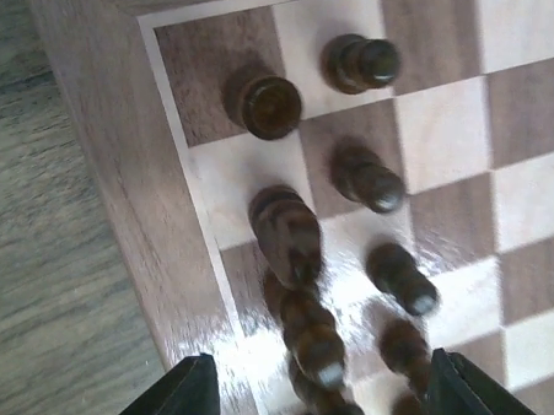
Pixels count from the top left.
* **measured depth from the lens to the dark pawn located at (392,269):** 6 inches
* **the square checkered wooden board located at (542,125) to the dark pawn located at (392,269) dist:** 3 inches
